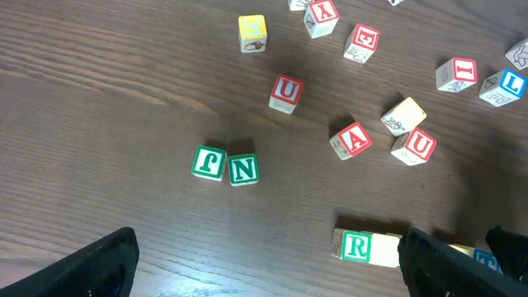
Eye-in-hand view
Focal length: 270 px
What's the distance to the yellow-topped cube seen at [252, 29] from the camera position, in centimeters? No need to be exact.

31 centimeters

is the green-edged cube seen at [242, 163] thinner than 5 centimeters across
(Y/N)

Y

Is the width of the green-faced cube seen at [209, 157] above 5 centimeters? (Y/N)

N

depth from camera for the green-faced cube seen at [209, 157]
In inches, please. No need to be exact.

11 inches

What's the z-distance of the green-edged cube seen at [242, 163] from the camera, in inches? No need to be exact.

11 inches

